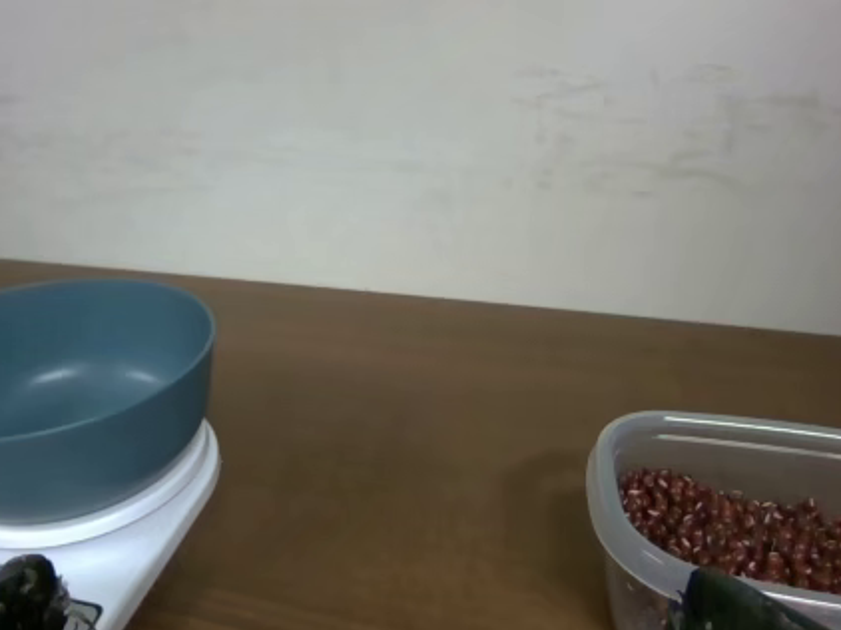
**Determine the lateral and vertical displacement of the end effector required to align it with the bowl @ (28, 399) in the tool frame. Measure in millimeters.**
Left 209mm, then down 112mm

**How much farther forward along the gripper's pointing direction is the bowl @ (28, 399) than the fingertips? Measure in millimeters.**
267mm

